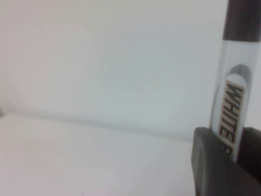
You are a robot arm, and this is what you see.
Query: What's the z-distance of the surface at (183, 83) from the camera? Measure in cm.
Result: 49.6cm
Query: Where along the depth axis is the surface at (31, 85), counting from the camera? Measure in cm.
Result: 66.8cm
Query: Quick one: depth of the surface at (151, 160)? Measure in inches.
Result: 20.0in
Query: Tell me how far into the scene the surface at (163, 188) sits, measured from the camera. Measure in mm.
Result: 434mm
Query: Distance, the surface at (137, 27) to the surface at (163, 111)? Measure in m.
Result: 0.193m
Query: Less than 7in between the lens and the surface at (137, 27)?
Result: No
